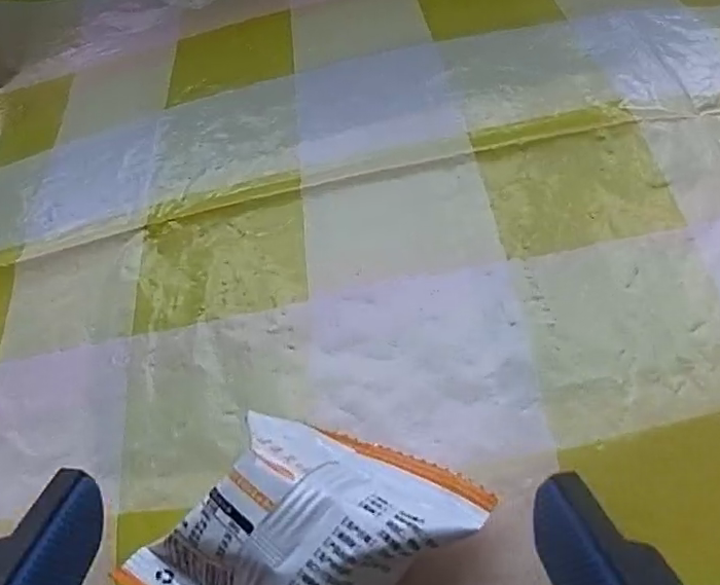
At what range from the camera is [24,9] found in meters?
0.28

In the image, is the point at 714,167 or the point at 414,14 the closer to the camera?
the point at 714,167

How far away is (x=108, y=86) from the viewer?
0.27 meters

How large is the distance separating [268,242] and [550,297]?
3.41 inches

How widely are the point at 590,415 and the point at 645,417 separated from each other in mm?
14

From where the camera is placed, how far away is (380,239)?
18.7 centimetres

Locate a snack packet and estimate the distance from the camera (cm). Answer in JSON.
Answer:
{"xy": [303, 563], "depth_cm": 11.2}

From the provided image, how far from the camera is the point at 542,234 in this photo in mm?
176

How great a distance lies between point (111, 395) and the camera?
0.17 metres

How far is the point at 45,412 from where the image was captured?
0.18m

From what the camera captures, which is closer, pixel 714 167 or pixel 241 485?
pixel 241 485

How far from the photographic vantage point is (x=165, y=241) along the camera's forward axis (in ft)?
0.67

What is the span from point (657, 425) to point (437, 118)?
125 millimetres

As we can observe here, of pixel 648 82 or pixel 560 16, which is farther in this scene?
pixel 560 16

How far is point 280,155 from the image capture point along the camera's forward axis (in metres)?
0.22

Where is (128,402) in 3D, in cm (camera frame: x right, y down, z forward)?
(-6.7, 3.2, 17.3)

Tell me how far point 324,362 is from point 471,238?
5.5cm

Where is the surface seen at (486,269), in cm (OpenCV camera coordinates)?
(3.5, -0.6, 17.3)
